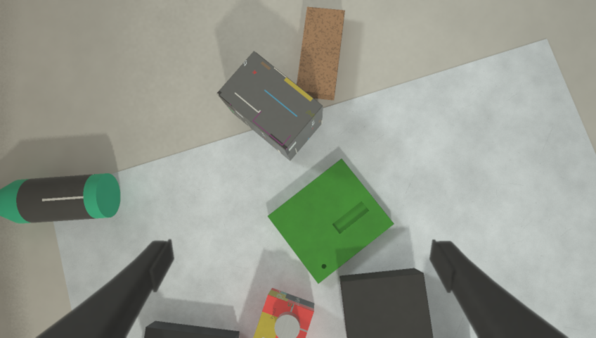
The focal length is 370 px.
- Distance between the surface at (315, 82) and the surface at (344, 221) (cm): 17.5
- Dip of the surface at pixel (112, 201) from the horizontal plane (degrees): 90
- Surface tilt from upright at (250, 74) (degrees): 90
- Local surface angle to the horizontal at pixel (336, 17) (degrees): 0
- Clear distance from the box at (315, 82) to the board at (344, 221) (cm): 7.8
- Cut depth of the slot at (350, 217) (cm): 0.4
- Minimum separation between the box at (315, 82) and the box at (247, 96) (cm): 0.7
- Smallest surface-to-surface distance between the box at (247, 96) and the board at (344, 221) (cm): 3.8
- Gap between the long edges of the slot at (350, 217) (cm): 1.5
